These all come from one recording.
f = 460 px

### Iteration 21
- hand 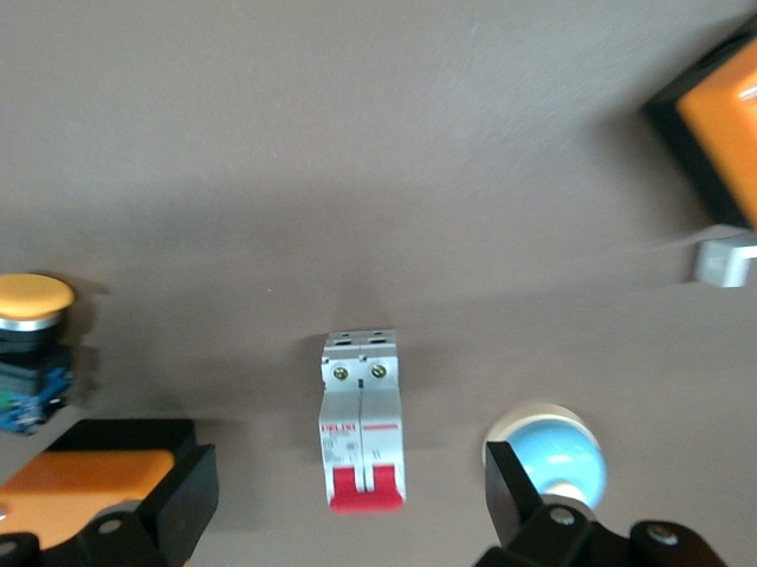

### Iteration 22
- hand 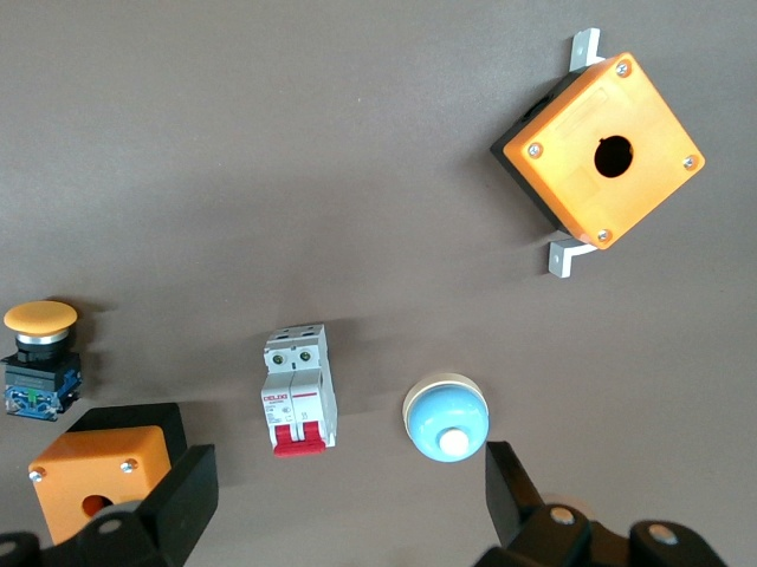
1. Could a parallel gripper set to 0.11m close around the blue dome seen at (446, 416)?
yes
